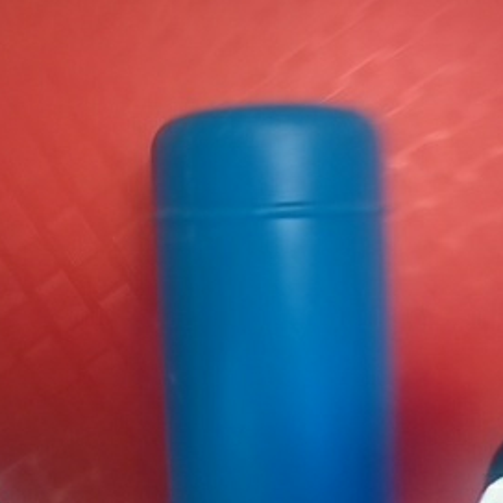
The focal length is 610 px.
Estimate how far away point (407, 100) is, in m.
0.111
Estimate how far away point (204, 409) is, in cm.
9.1
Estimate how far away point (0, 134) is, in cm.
11.3
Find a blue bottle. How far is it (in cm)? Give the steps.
Position in the image: (274, 380)
Endpoints: (166, 412), (390, 403)
Span in pixels = √((390 − 166)² + (412 − 403)²) = 224 px
True span ≈ 3.5 cm
Depth = focal length × true span ÷ span in pixels = 610 × 3.5 ÷ 224 = 9.5 cm
